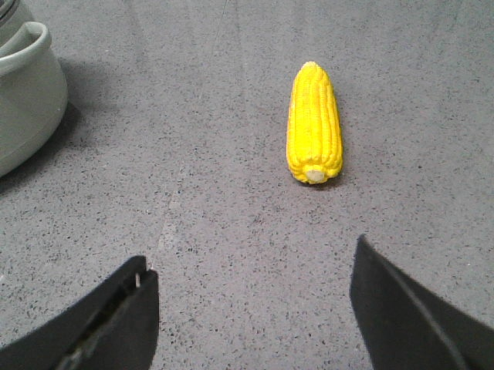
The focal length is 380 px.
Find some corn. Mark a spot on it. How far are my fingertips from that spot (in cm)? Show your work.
Where the fingertips would meet: at (254, 280), depth ≈ 11.7 cm
Corn: at (314, 146), depth ≈ 33.8 cm
Forward = object depth − fingertip depth = 33.8 − 11.7 = 22.1 cm
Right of the fingertips ≈ 5.9 cm
Down from the fingertips ≈ -5.9 cm
Straight-line distance = √(forward² + right² + down²) = √(22.1² + 5.9² + (-5.9)²) = 23.6 cm
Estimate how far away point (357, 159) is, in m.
0.386
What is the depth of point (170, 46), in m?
0.555
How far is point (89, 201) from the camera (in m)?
0.365
